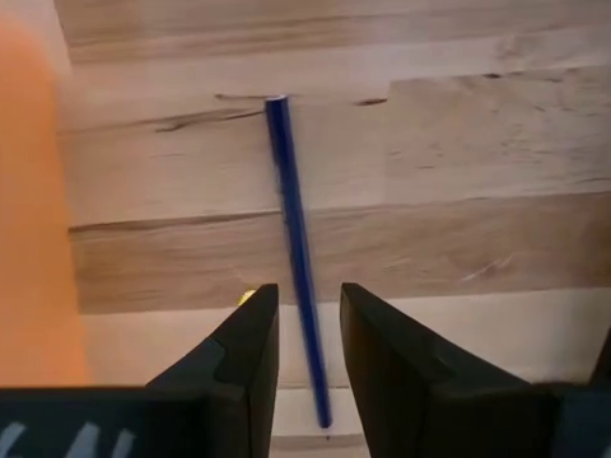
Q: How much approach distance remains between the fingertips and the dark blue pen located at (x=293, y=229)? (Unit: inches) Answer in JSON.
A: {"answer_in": 2.1}
